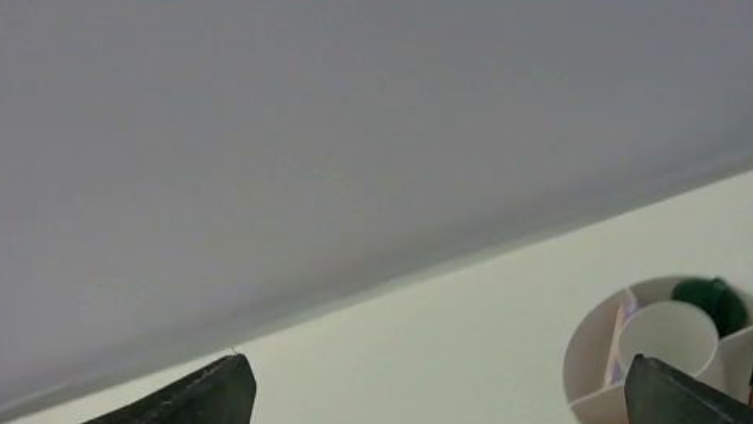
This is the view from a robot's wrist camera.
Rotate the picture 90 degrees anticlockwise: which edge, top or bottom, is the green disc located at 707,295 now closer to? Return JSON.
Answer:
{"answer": "top"}
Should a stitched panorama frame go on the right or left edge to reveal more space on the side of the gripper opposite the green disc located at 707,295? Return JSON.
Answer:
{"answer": "left"}
